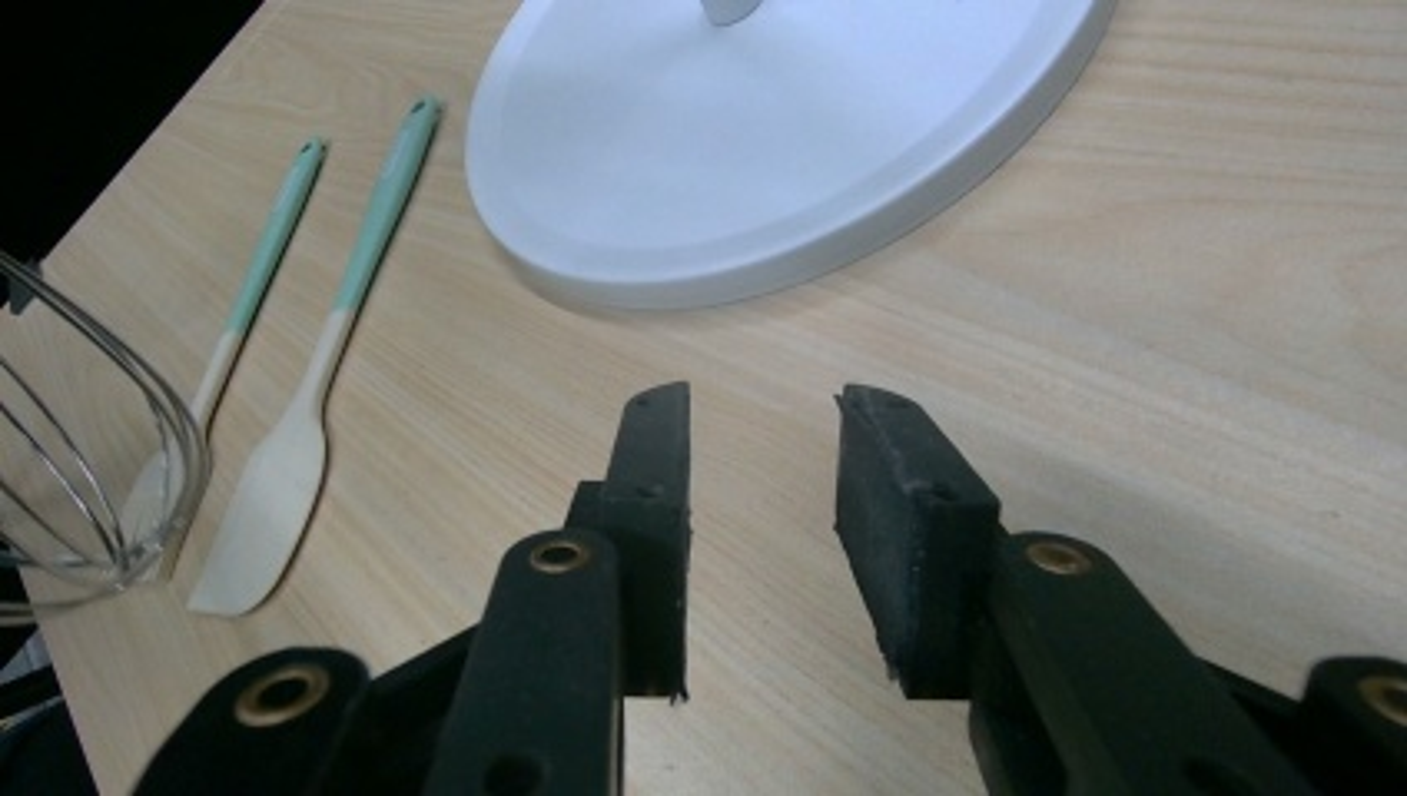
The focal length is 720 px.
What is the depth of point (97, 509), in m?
0.278
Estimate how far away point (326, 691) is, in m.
0.057
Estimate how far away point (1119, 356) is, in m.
0.138
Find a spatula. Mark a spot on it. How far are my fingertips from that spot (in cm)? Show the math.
Where the fingertips would meet: at (758, 452), depth ~ 11.2 cm
Spatula: at (313, 399), depth ~ 24.2 cm
Ahead = object depth - fingertip depth = 24.2 - 11.2 = 13.0 cm
Right of the fingertips ~ -13.9 cm
Down from the fingertips ~ -0.8 cm
Distance = sqrt(ahead**2 + right**2 + down**2) = sqrt(13.0**2 + (-13.9)**2 + (-0.8)**2) = 19.0 cm
